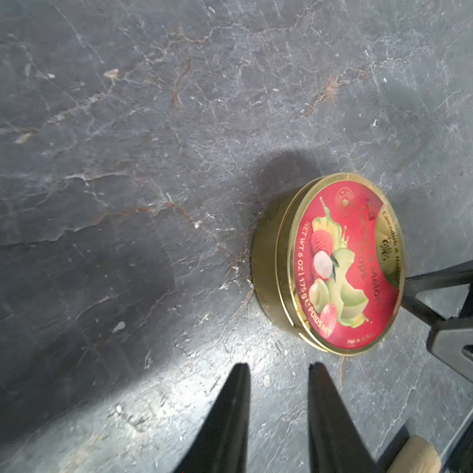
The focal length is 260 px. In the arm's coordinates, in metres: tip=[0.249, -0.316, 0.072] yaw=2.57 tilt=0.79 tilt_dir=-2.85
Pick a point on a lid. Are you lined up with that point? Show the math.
Lid: at (346, 278)
Spot straight below the gripper: (211, 337)
Gap right in the image ≈ 0.063 m
Gap up in the image ≈ 0.029 m
Image right, in the arm's axes = (cos(yaw), sin(yaw)) = (cos(2.57), sin(2.57)) = (-0.841, 0.541)
Image up, in the arm's axes = (-sin(yaw), cos(yaw)) = (-0.541, -0.841)
Move = gap right × image right + gap up × image up = 0.063 × (-0.841, 0.541) + 0.029 × (-0.541, -0.841) = (-0.069, 0.010) m
Target = tip + move = (0.249, -0.316) + (-0.069, 0.010) = (0.180, -0.306) m
Distance to move = √((-0.069)² + 0.010²) = 0.070 m
Lined up (within 0.02 m)? 0.070 ≥ 0.02, so no
